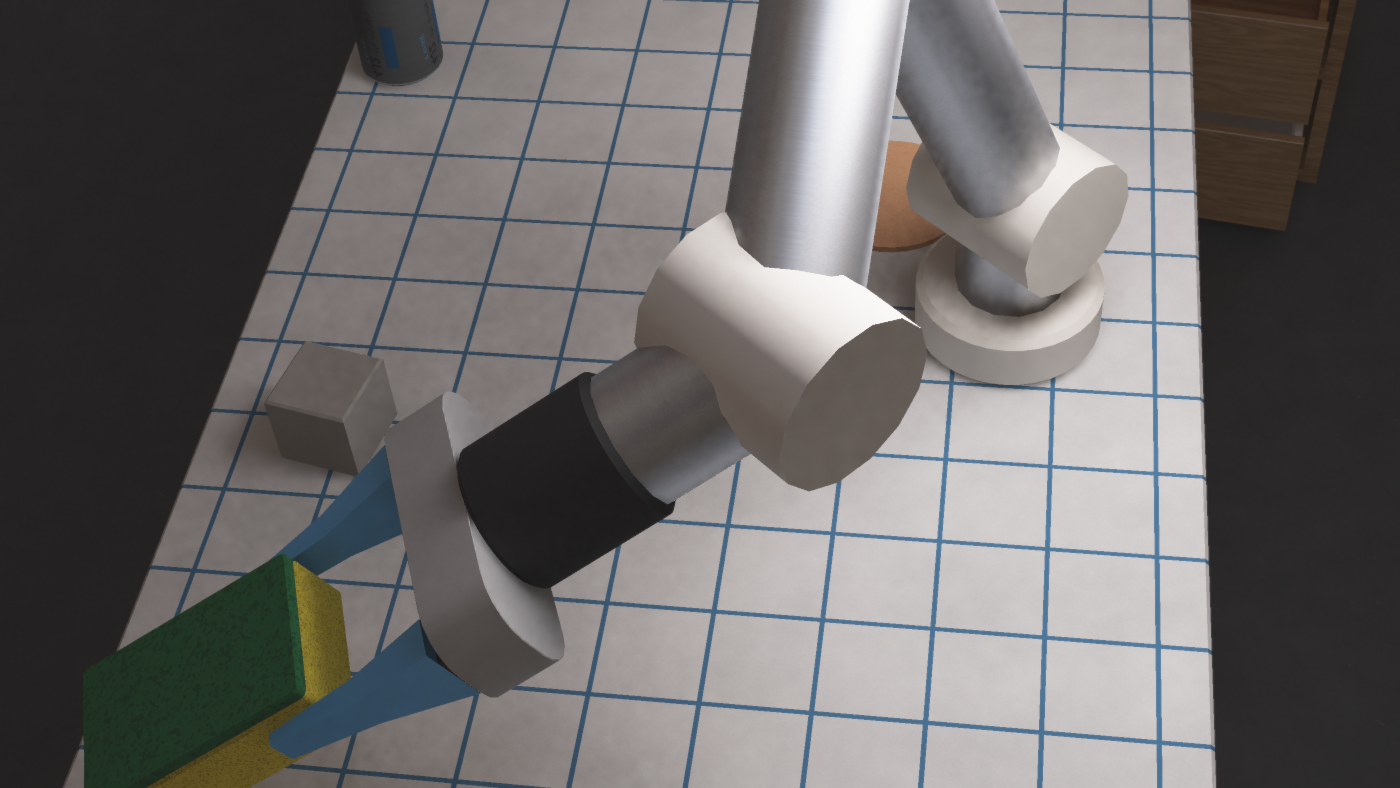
Give me the range from the camera to the sponge at pixel (x=215, y=684).
1: 153.7 cm
2: 83.7 cm
=> 2
Work out whether the spot at pixel (x=361, y=500) or the spot at pixel (x=1308, y=241) is the more distant one.
1: the spot at pixel (x=1308, y=241)
2: the spot at pixel (x=361, y=500)
=> 1
What is the Euclidean distance between the sponge at pixel (x=215, y=684) and the block at pixel (x=331, y=408)?
1: 77.0 cm
2: 25.0 cm
3: 43.9 cm
=> 2
Depth reading at the spot at pixel (x=176, y=601)?
1: 219.1 cm
2: 104.2 cm
=> 2
Compute the depth of the spot at pixel (x=1374, y=419) in camera coordinates.
1: 202.7 cm
2: 364.8 cm
3: 112.6 cm
=> 1
